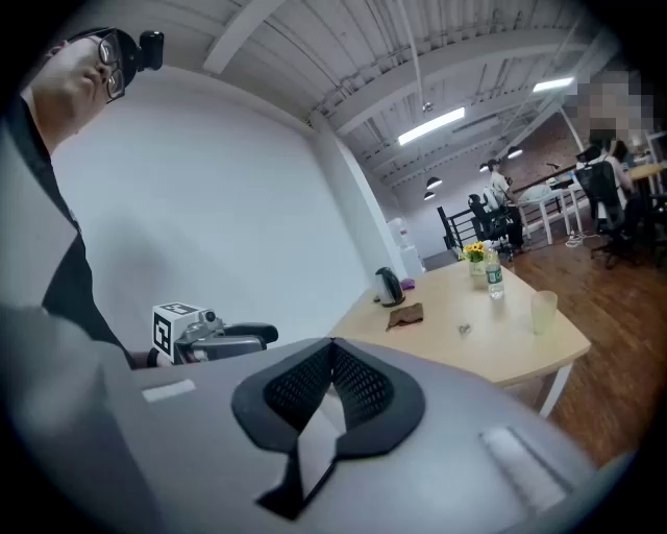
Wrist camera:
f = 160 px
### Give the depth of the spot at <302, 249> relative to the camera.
100 centimeters from the camera.

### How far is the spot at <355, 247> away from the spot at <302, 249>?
Looks like 75 centimeters.

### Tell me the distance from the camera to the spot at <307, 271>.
Looks like 97 centimeters.

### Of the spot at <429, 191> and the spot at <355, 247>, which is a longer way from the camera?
The spot at <429, 191> is deeper.

